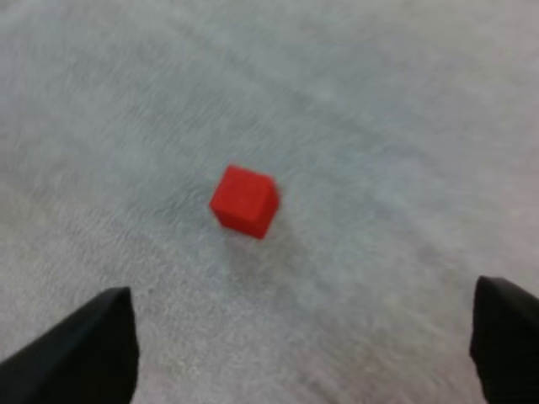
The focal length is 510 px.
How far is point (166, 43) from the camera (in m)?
0.517
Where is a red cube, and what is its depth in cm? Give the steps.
Location: (245, 201)
Edge pixels: (234, 229), (257, 172)
Apparent span = √((257 − 234)² + (229 − 172)²) = 61 px
True span ≈ 5.0 cm
Distance = focal length × true span / apparent span = 510 × 5.0 / 61 = 41.8 cm
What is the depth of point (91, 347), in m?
0.085
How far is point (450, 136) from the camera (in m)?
0.430
